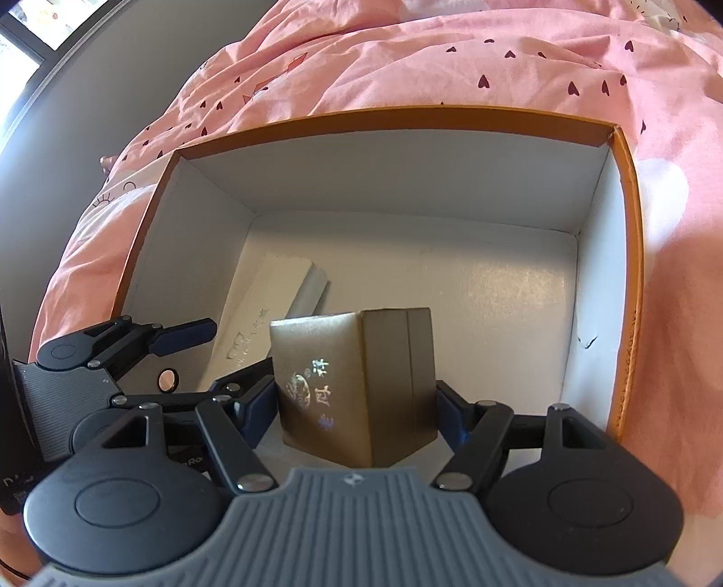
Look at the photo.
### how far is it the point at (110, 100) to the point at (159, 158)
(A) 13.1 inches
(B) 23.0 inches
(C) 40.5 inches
(C)

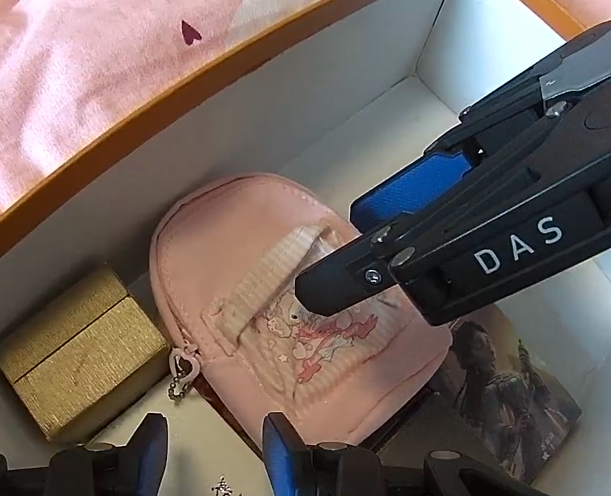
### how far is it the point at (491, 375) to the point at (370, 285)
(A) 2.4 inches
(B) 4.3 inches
(B)

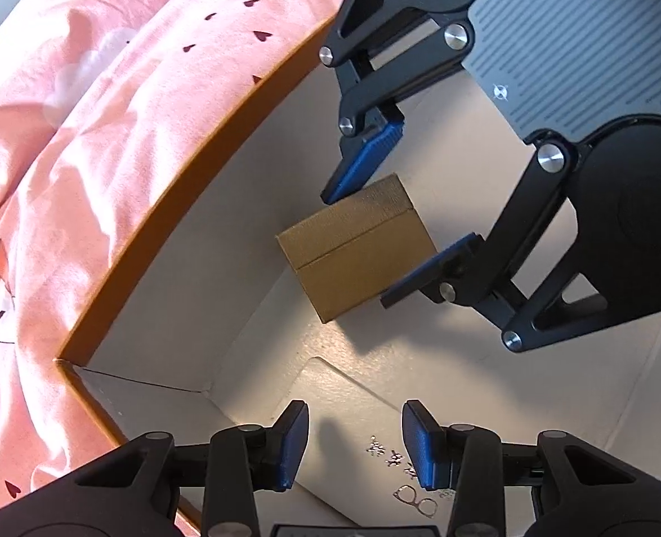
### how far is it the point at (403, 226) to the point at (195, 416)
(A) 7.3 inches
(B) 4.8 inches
(B)

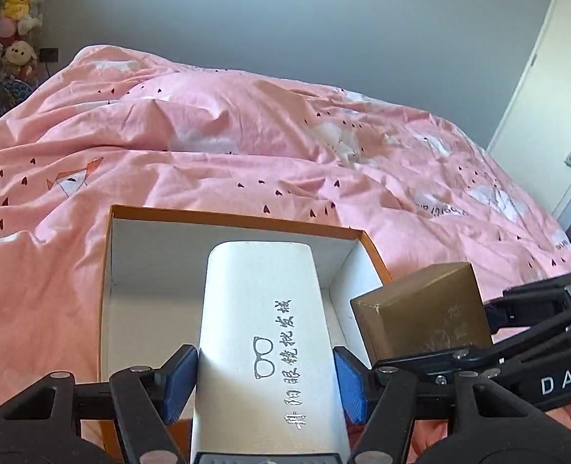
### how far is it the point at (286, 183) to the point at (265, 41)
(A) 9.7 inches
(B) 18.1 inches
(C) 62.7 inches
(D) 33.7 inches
(C)

